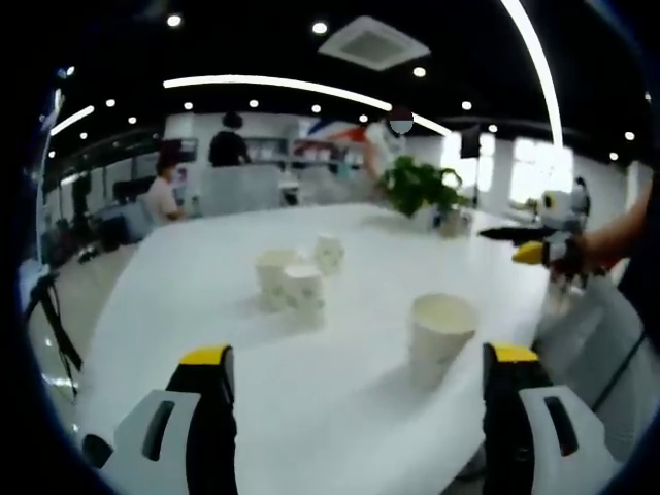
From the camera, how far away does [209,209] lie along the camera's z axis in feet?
3.06

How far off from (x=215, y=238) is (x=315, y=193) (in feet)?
7.67

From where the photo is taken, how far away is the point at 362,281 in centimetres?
44.6

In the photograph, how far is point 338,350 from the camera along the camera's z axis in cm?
26.4

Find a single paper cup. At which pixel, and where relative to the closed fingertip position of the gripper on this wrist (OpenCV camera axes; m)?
(442,336), offset (0.081, 0.021, 0.045)

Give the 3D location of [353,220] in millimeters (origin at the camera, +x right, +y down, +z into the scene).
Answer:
(4, -151, 980)

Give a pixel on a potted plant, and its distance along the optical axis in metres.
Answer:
(419, 188), 0.774 metres

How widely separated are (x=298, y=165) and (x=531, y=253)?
5.46 meters

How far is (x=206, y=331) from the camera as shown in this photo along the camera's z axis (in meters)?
0.26

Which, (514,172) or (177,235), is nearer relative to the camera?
(177,235)

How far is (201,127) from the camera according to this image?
3416mm

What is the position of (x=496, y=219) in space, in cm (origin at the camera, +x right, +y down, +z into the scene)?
(115.1, -27.7, 147.1)

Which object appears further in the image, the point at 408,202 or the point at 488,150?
the point at 488,150

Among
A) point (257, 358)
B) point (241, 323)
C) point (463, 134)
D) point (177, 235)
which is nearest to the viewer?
point (257, 358)

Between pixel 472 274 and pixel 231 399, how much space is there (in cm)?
56.0

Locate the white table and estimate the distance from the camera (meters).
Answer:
(206, 299), 0.328 meters

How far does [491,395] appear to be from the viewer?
0.06 m

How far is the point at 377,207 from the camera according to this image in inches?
54.01

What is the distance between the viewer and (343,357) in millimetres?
254

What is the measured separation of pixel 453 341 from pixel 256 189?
1184 mm

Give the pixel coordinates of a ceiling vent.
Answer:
(373, 43)
